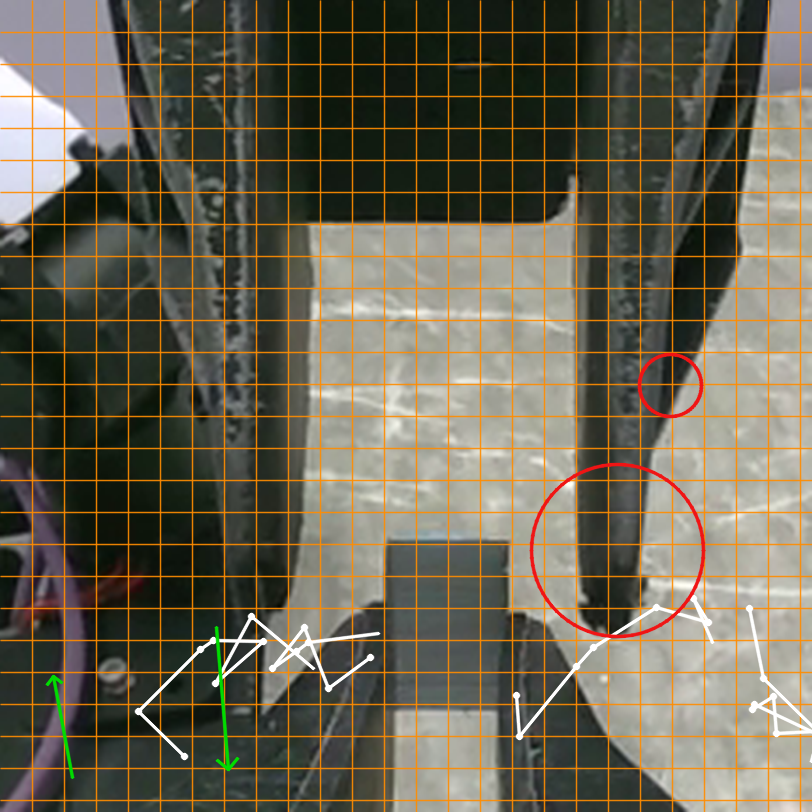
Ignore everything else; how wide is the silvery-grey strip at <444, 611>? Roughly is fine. Roughly 13 mm
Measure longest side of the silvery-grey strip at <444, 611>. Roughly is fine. Roughly 19 mm
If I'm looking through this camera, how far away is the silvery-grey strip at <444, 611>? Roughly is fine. Roughly 145 mm
